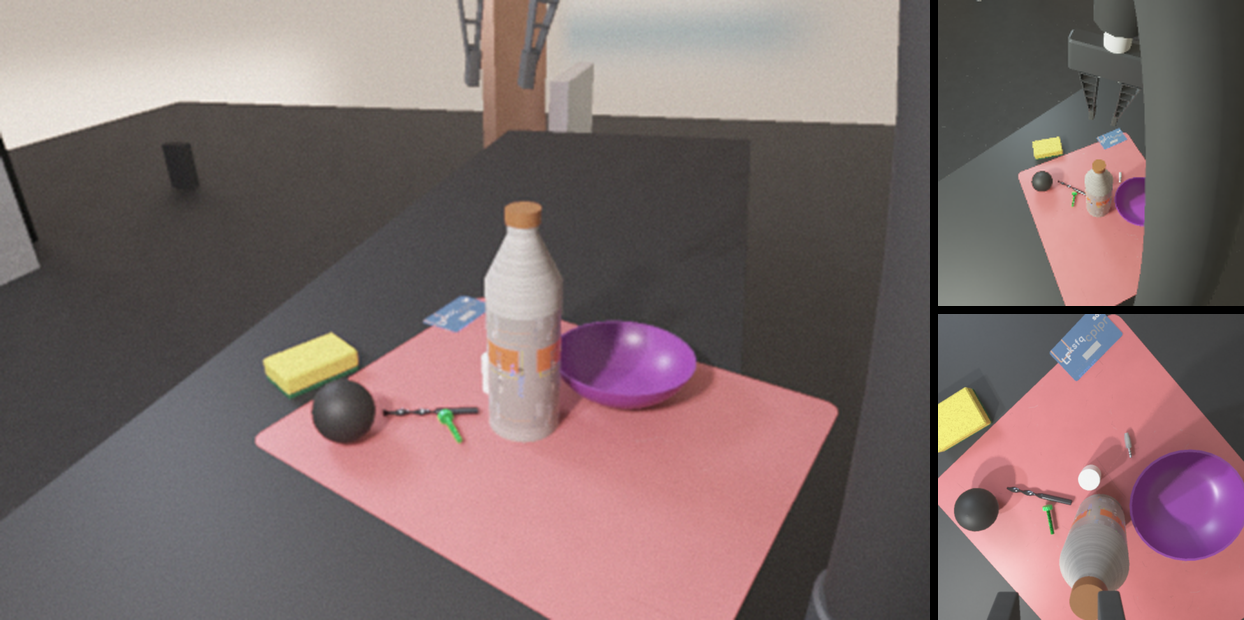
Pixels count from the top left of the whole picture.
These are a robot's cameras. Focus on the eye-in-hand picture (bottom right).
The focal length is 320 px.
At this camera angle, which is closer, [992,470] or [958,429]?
[958,429]

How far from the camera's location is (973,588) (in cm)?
49.3

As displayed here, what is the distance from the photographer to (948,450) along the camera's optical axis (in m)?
0.462

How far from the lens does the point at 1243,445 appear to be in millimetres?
433

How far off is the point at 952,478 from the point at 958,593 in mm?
184

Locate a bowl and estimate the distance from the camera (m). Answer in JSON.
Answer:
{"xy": [1188, 504], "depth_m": 0.445}

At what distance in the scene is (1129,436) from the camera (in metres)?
0.435

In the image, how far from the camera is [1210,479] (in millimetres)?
434

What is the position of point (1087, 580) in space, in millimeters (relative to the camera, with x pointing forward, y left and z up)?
(250, 2, -88)

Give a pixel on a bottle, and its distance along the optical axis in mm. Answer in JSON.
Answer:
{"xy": [1095, 553], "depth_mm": 283}

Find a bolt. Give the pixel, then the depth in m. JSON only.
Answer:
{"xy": [1048, 512], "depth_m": 0.455}

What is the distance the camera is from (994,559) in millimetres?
482

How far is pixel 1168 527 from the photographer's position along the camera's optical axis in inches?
17.67

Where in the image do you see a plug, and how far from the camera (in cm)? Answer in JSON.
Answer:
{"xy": [1128, 442], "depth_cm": 43.4}

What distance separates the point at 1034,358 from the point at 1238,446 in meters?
0.296

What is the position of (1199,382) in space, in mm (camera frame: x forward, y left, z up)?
(425, -140, 109)

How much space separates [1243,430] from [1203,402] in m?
0.063

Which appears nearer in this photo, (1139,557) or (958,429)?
(958,429)

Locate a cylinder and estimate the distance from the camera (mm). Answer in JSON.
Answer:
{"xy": [1090, 477], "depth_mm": 414}

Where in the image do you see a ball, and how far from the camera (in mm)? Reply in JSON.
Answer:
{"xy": [976, 509], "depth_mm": 412}

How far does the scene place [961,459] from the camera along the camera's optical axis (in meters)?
0.463

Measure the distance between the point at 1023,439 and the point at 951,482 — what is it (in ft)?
0.426
